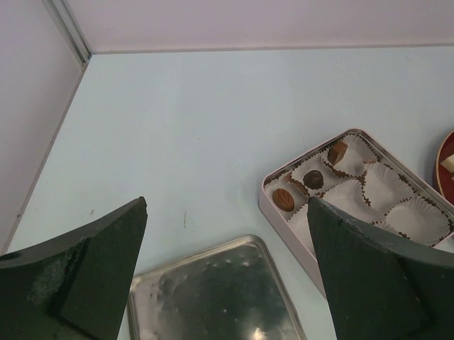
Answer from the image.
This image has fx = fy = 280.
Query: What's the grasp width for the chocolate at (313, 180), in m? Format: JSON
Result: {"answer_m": 0.028}
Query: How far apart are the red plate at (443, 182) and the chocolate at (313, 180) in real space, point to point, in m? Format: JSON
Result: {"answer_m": 0.193}
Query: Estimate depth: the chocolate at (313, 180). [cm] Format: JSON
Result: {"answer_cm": 39.7}
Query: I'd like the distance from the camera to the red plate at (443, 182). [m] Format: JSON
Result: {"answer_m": 0.401}
